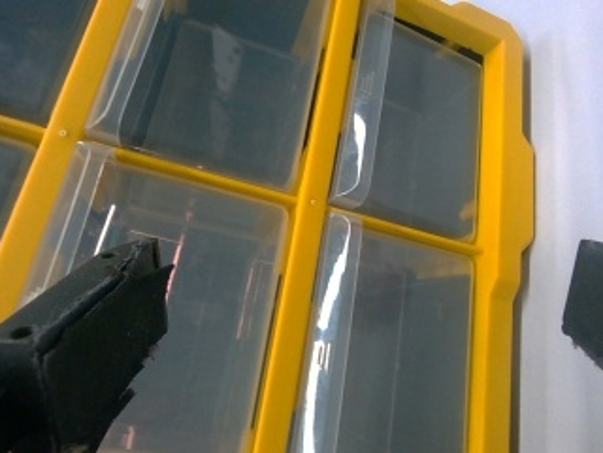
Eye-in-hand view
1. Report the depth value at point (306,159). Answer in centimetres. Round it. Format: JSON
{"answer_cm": 18}
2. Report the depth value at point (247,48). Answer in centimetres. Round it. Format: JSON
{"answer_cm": 19}
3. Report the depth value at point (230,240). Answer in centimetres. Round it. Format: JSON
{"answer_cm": 17}
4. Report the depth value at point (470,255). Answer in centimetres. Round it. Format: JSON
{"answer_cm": 20}
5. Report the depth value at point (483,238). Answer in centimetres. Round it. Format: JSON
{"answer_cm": 20}
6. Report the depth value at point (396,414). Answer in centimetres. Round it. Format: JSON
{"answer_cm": 17}
